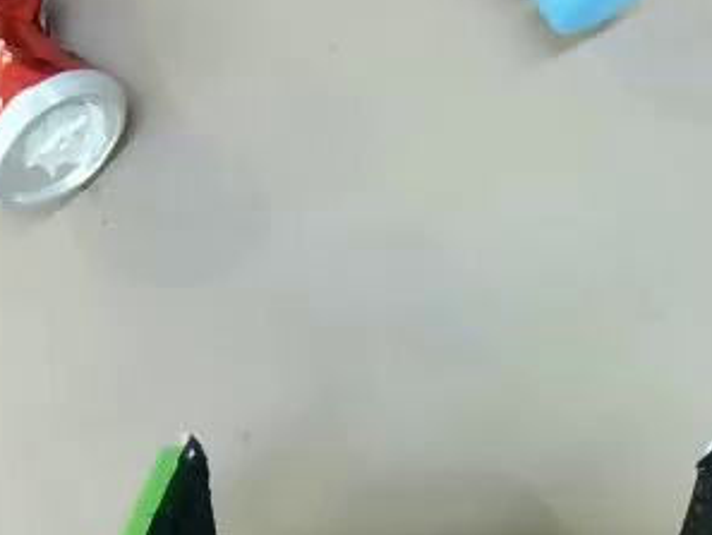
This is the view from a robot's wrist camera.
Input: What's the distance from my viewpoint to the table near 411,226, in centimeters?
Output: About 25.4 centimeters from the camera.
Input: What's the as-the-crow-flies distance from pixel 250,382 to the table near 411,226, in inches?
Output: Around 2.6 inches, point to point.
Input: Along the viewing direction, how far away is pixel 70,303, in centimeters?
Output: 27.3 centimeters, roughly.
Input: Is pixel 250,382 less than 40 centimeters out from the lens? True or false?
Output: True.
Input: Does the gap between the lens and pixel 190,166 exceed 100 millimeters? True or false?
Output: True.
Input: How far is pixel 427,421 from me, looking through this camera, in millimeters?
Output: That's 246 millimeters.
